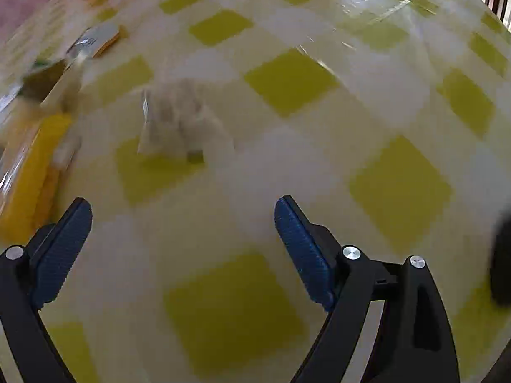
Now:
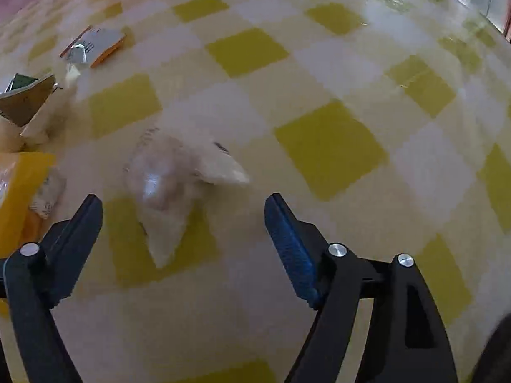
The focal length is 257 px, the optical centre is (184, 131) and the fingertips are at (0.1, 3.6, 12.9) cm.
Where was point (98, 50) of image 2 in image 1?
[99, 43]
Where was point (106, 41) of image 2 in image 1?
[105, 35]
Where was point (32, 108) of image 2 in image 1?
[51, 82]
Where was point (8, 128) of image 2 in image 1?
[29, 104]
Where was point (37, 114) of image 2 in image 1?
[55, 87]
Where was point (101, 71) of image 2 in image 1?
[102, 60]
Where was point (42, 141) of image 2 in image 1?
[58, 114]
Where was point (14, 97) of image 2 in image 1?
[37, 74]
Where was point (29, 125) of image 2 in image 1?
[49, 96]
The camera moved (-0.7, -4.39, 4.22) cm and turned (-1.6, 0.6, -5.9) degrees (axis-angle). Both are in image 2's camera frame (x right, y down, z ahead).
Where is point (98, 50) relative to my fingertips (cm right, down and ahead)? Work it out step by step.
Match in image 1: (99, 43)
Lens distortion: too large to triangulate
Depth ≈ 24.2 cm
Right of the camera ≈ -8.7 cm
Down from the camera ≈ -8.2 cm
Offset = (right, down, depth) − fingertips = (-8.7, -8.2, 24.2) − (0.1, 3.6, 12.9) = (-8.8, -11.8, 11.3) cm
Would closing now pinch that exact spot? no
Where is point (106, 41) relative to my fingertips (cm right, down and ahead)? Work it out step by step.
Match in image 1: (105, 35)
Lens distortion: too large to triangulate
Depth ≈ 24.9 cm
Right of the camera ≈ -8.1 cm
Down from the camera ≈ -9.5 cm
Offset = (right, down, depth) − fingertips = (-8.1, -9.5, 24.9) − (0.1, 3.6, 12.9) = (-8.2, -13.1, 12.0) cm
Would closing now pinch that exact spot? no
